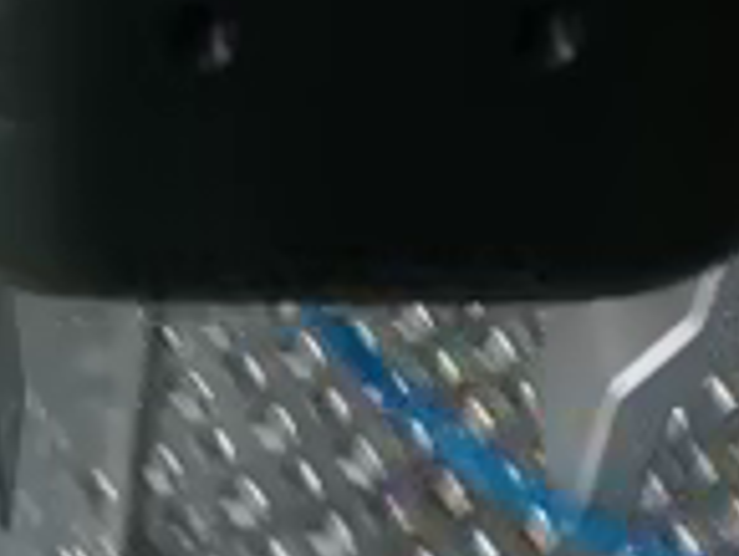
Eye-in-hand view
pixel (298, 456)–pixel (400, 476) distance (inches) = 0.9
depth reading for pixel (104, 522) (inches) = 12.6
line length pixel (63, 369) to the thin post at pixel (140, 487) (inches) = 2.1
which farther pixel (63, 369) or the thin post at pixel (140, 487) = pixel (63, 369)
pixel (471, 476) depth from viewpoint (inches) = 13.5
